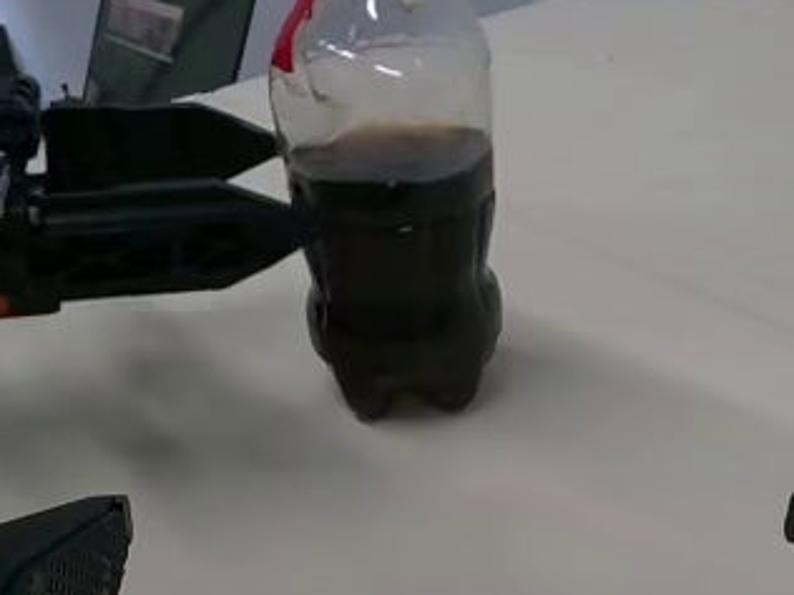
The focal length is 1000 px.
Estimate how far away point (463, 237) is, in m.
0.276
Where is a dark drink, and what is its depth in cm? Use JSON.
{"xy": [398, 199], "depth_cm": 26.3}
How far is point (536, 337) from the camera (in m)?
0.334
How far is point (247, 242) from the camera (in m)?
0.264
